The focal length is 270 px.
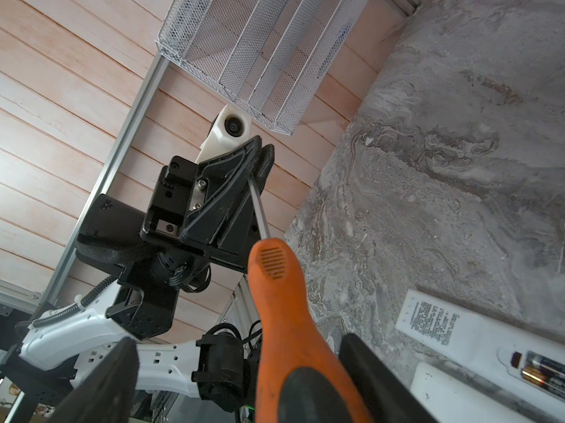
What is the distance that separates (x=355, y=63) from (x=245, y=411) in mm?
757

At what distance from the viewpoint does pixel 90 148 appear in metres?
0.550

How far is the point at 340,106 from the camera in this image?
0.718m

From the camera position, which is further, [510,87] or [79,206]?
[79,206]

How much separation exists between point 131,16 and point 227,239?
589mm

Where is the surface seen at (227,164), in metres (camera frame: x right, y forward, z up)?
(-0.041, 0.190, 0.032)

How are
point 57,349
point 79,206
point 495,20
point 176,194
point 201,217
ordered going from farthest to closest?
point 79,206
point 495,20
point 57,349
point 176,194
point 201,217

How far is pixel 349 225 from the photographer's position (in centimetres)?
51.5

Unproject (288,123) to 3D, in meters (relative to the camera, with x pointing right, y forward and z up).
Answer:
(0.007, 0.545, 0.166)

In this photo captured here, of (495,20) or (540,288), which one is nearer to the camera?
(540,288)

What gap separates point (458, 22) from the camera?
0.512m

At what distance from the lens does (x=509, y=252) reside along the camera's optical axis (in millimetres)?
316

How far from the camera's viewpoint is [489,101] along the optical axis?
40.1cm

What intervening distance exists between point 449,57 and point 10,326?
1.147 m

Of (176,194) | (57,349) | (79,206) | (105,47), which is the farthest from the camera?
(79,206)

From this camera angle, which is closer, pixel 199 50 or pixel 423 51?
pixel 199 50

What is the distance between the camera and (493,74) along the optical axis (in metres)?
0.413

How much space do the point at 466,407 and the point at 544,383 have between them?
5.9cm

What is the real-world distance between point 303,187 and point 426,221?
384mm

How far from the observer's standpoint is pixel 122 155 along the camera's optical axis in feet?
1.811

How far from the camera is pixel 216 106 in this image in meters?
0.619

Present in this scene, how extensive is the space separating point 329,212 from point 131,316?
0.410 metres

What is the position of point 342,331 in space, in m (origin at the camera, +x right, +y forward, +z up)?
(0.082, 0.430, -0.164)
